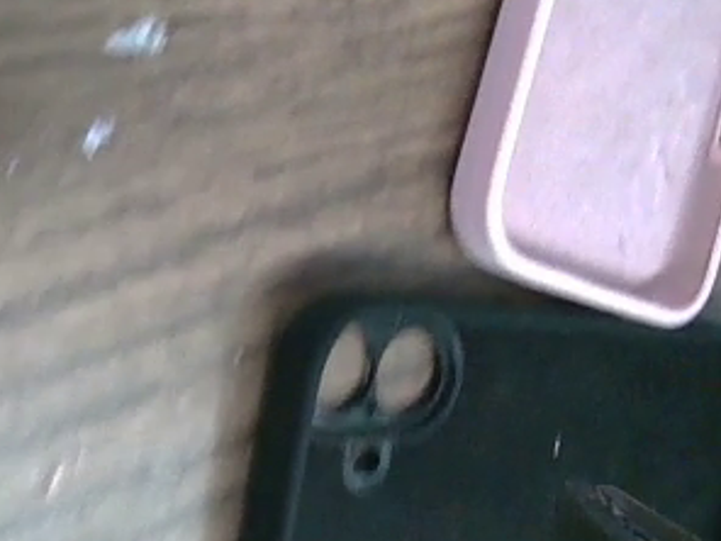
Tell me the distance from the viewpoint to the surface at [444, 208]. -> approx. 194 millimeters
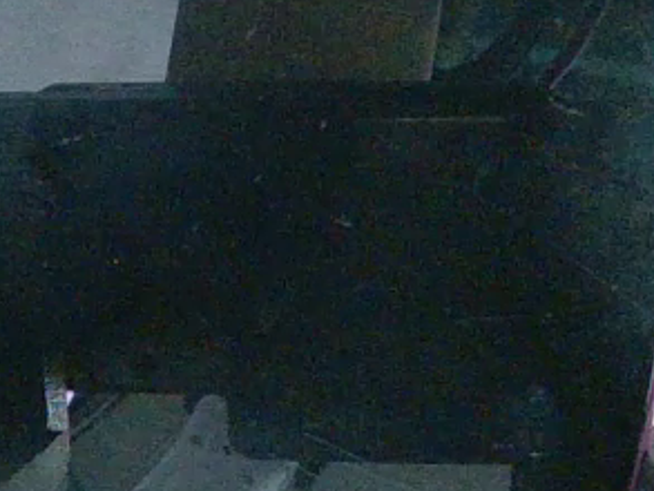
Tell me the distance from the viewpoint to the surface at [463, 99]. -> approx. 78 millimeters
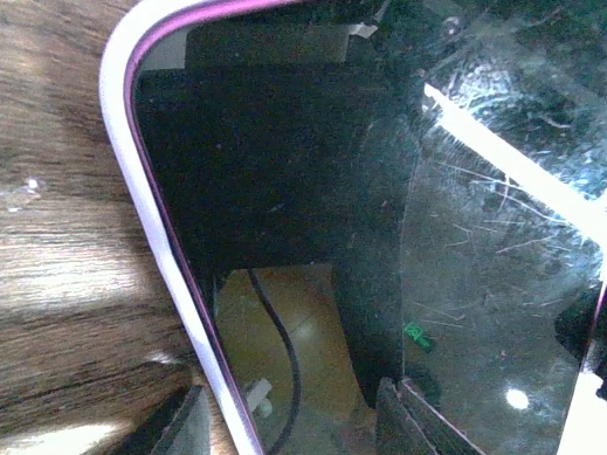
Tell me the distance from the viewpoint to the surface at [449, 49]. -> approx. 96 millimeters
